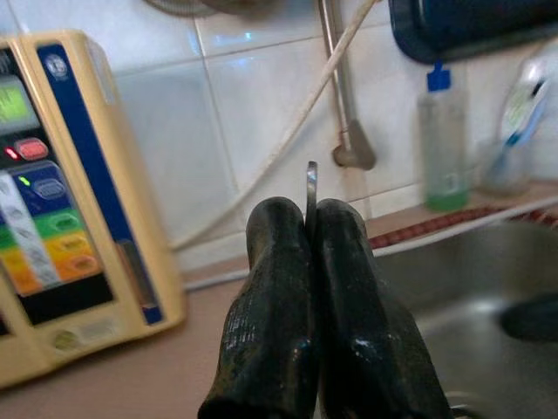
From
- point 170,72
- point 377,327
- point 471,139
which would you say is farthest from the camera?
point 471,139

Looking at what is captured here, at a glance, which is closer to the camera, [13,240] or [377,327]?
[377,327]

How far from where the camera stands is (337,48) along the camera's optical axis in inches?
15.22

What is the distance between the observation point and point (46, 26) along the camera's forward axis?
1.310 feet

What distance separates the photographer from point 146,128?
0.44 m

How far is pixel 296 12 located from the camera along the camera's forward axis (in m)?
0.47

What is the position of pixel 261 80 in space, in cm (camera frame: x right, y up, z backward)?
(-2.9, 17.1, -46.9)

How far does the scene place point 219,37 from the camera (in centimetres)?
44.8

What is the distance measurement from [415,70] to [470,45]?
75 mm

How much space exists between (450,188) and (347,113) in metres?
0.18

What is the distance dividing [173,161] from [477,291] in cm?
46.5

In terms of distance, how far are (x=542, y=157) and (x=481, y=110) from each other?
115mm

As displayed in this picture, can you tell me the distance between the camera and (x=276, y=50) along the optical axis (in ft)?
1.54

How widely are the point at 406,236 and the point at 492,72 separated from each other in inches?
11.81

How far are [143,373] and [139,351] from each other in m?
0.03

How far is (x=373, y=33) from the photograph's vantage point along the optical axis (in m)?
0.49

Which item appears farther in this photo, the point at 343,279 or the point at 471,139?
the point at 471,139

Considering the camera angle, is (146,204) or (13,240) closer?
(13,240)

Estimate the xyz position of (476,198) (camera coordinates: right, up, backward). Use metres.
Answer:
(0.300, 0.015, -0.540)

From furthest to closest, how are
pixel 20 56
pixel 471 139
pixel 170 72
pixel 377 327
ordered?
pixel 471 139 > pixel 170 72 > pixel 20 56 > pixel 377 327

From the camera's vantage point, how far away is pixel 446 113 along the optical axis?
474 mm

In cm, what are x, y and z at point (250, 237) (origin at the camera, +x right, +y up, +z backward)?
(-0.9, -0.8, -9.9)

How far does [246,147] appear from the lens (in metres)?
0.48
